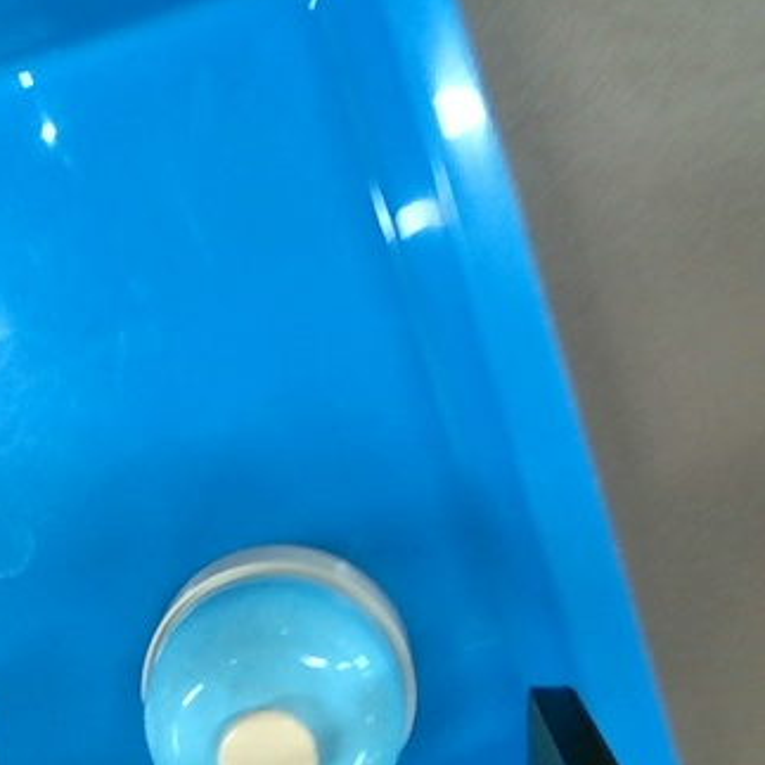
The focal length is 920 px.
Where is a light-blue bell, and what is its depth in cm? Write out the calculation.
Location: (278, 697)
Opposite edges: (140, 695), (415, 695)
Span in the image = 415 - 140 = 275 px
True span ≈ 6.0 cm
Depth = focal length × true span / span in the image = 920 × 6.0 / 275 = 20.1 cm
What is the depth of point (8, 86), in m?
0.215
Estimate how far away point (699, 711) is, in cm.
22.2
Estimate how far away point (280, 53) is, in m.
0.212
